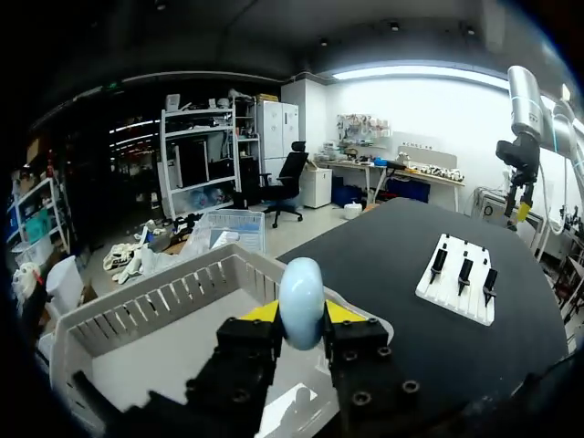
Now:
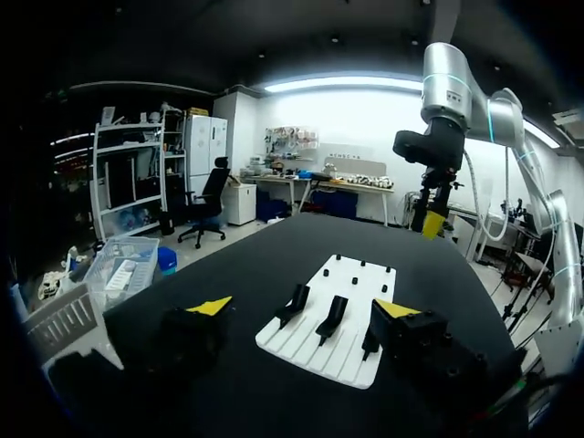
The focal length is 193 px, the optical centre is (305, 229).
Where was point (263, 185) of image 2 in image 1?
[337, 171]
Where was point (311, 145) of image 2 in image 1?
[384, 133]
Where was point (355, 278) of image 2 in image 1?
[465, 252]
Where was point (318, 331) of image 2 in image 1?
[460, 283]
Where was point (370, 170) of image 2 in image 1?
[441, 161]
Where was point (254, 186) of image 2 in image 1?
[330, 171]
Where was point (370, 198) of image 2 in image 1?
[442, 190]
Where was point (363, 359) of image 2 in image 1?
[485, 306]
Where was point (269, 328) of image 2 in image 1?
[424, 282]
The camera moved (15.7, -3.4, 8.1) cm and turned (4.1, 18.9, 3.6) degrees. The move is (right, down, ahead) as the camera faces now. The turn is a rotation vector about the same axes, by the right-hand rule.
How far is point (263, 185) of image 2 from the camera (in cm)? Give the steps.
Match in image 1: (337, 171)
Lens distortion: small
Without the rotation = (337, 171) rotated by (-4.1, -18.9, -3.6) degrees = (270, 186)
Parallax in x = 270 - 263 = 7 px, too small to triangulate
Estimated depth ≈ 366.5 cm
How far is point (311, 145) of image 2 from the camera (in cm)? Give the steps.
Match in image 1: (384, 133)
Lens distortion: too large to triangulate
Estimated depth ≈ 320.3 cm
